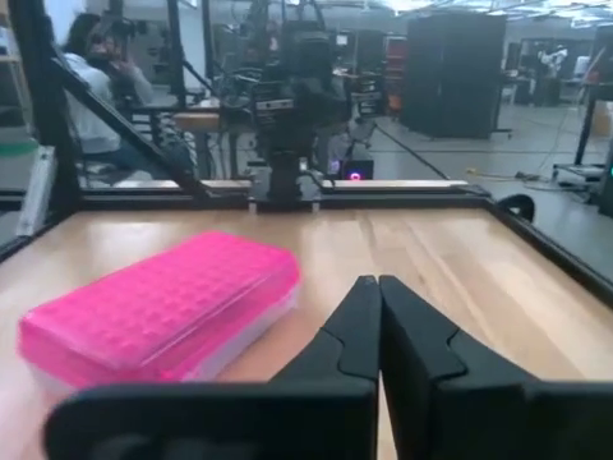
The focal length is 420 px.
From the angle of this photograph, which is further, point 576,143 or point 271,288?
point 576,143

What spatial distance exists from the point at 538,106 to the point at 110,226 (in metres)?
5.281

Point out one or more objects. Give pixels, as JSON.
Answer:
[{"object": "person", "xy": [97, 64]}]

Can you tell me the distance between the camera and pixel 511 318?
1.361 feet

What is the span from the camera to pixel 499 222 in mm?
672

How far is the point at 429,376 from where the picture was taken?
6.4cm

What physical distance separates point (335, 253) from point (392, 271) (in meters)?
0.088

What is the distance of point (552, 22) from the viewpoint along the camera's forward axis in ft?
14.639

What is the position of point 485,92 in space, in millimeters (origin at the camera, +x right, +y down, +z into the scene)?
(2191, -1677, 4892)

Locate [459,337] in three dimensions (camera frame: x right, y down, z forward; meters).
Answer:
(0.026, 0.019, 0.070)

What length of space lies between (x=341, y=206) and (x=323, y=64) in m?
0.263

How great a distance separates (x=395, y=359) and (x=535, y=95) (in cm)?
560.0

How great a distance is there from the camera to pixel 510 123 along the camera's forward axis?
16.318 feet

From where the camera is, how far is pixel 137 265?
0.399 m

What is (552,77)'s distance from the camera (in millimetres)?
4593

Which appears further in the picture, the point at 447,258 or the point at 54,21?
the point at 54,21

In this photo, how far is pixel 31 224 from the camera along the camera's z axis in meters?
0.637

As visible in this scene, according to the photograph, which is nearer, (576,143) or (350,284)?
(350,284)
